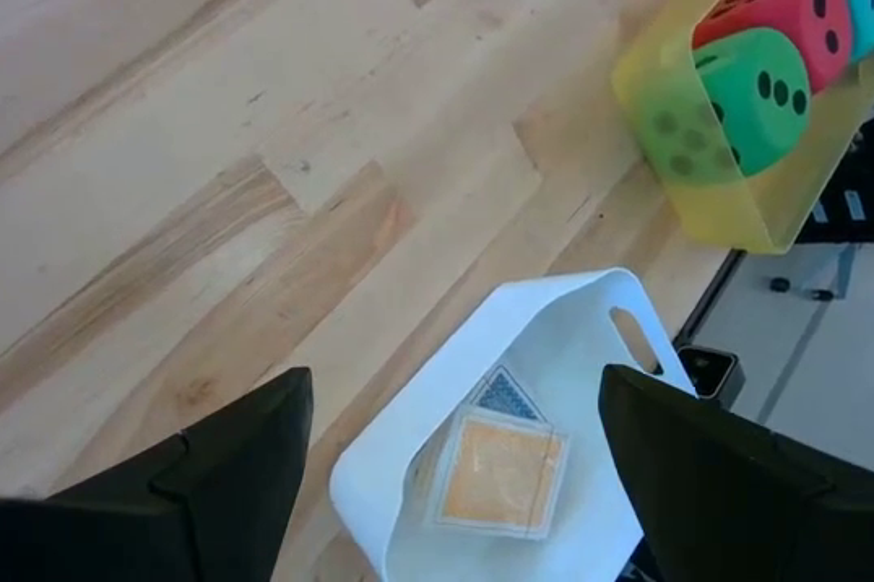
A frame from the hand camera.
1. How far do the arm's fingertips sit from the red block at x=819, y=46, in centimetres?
41.9 cm.
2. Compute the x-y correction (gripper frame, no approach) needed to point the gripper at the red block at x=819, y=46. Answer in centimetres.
27.1 cm to the right and 9.4 cm up.
